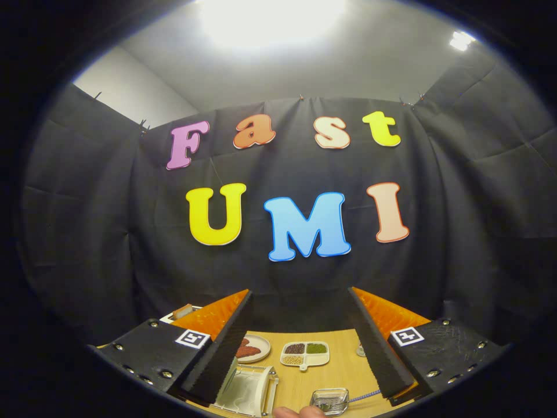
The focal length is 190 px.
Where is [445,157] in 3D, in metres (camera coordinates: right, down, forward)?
(0.775, -0.302, 0.608)

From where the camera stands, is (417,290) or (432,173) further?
(432,173)

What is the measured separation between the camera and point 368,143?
0.78 metres

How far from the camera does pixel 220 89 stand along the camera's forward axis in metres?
1.55

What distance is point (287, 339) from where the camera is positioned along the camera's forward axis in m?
0.55

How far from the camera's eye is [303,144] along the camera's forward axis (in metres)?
0.82

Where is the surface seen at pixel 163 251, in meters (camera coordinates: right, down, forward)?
(-0.584, 0.230, 0.809)

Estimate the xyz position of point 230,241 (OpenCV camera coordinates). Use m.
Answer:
(-0.207, 0.157, 0.784)

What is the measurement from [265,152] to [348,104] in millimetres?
560

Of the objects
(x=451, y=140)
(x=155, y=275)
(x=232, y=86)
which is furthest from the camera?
(x=232, y=86)

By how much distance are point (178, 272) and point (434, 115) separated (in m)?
1.59

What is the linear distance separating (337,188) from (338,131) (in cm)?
34.1

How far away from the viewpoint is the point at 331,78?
1.32 meters

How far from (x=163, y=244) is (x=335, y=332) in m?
0.90

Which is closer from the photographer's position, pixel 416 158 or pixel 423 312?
pixel 423 312

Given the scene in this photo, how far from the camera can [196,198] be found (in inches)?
33.16

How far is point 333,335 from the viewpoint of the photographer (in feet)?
1.73

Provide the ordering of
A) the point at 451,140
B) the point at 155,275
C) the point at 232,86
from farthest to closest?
the point at 232,86 > the point at 155,275 > the point at 451,140

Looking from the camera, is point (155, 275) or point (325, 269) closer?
point (325, 269)

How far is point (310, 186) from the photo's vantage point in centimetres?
77.9

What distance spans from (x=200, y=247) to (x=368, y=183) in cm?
80.8

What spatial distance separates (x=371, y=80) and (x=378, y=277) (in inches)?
72.68

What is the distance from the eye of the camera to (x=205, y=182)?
0.85 metres
